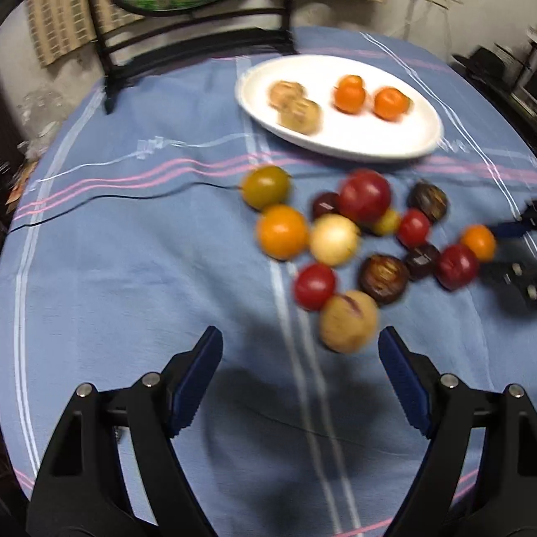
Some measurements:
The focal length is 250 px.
Set the gripper width for the yellow-brown speckled fruit near (x=348, y=317): how wide is it?
[A] 3.9 inches
[B] 6.3 inches
[C] 1.5 inches
[D] 2.4 inches
=> [C] 1.5 inches
Determine whether the large orange near (x=282, y=230) is wider than 3 inches.
[A] No
[B] Yes
=> [A] No
Please report the distance between the lens and the white plate.
[A] 22.0 inches
[B] 4.6 inches
[C] 10.1 inches
[D] 47.9 inches
=> [C] 10.1 inches
